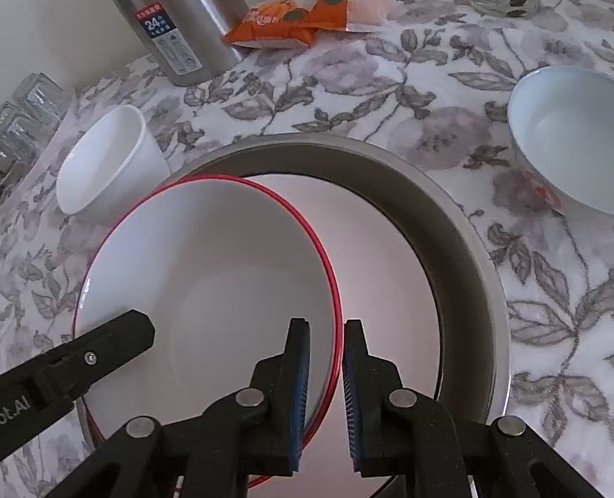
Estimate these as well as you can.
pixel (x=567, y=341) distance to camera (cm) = 15.4
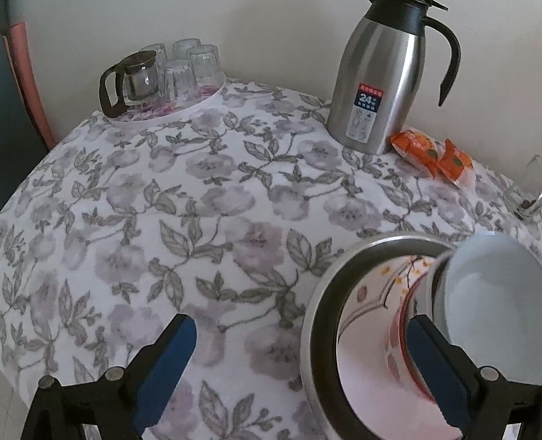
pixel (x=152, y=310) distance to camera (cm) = 25.1
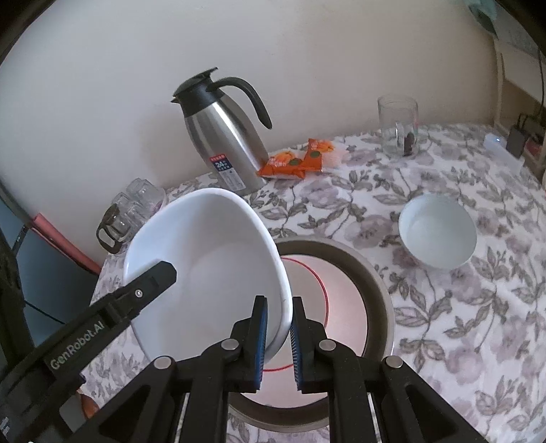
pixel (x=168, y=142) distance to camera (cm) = 56.9
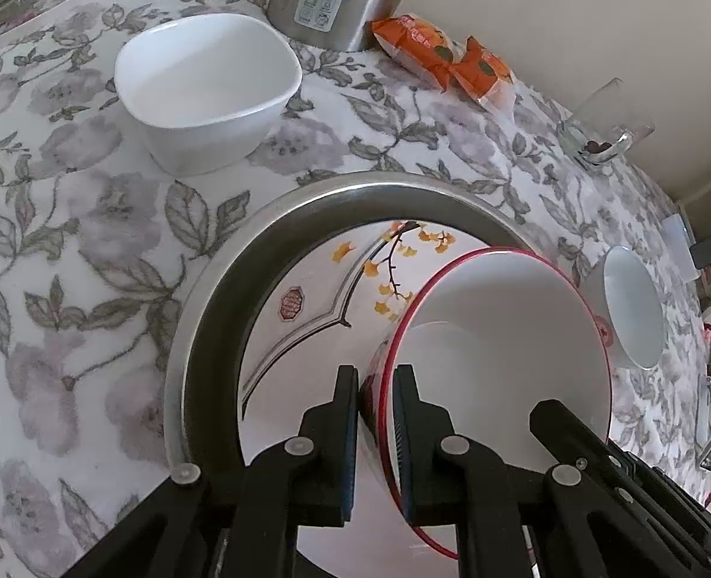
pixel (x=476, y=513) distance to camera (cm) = 5.6
